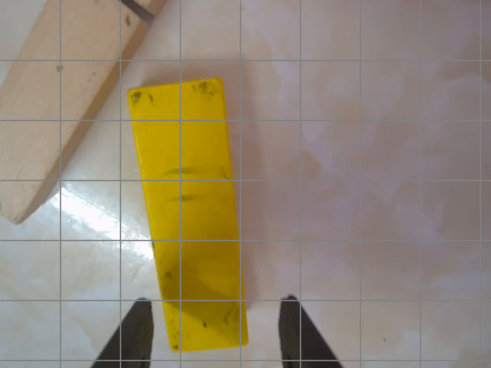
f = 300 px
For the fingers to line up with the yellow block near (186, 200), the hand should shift eight millimetres left.
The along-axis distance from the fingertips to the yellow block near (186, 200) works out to thirteen millimetres.
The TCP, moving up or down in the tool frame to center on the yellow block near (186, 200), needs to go thirty-two millimetres up.
